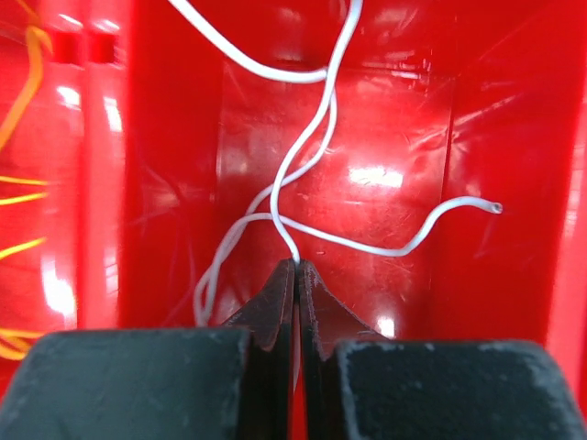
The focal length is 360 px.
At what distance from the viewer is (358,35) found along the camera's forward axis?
12.3 cm

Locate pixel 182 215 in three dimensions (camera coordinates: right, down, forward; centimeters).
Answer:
(-4.0, -0.3, 12.0)

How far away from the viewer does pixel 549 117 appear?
0.088m

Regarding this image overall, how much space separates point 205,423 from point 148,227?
7.8cm

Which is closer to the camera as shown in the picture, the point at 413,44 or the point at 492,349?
the point at 492,349

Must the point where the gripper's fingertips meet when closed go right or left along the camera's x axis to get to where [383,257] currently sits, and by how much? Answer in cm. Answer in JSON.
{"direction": "right", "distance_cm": 3.8}

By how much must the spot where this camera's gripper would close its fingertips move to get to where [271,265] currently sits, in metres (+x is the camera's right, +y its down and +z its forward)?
(-0.012, 0.000, 0.011)

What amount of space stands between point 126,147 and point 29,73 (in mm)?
113

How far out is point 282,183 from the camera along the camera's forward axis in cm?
15.5

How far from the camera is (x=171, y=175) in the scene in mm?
109

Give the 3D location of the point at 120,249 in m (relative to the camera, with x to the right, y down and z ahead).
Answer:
(-0.043, 0.006, 0.086)

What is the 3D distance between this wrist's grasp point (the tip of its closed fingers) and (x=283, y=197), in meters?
0.032

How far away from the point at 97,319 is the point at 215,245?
0.075 metres

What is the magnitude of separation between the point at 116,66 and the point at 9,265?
131 mm

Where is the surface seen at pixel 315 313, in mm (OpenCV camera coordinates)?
(4, 22, 88)

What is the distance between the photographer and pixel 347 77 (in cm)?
15.0

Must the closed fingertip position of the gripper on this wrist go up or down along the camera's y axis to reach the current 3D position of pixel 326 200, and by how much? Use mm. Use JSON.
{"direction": "up", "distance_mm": 29}

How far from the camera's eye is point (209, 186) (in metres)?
0.148

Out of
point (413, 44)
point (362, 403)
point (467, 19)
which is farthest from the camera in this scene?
point (413, 44)

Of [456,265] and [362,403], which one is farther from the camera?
[456,265]

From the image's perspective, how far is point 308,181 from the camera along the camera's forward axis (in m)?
0.156

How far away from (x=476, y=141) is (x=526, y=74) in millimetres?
31

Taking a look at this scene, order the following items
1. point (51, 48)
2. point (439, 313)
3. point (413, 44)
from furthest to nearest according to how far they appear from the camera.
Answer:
1. point (439, 313)
2. point (413, 44)
3. point (51, 48)

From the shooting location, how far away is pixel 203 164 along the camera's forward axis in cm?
13.8

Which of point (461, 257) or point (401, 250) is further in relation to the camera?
point (401, 250)

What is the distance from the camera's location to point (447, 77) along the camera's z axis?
0.146 m

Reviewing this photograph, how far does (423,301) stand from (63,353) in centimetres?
14.9
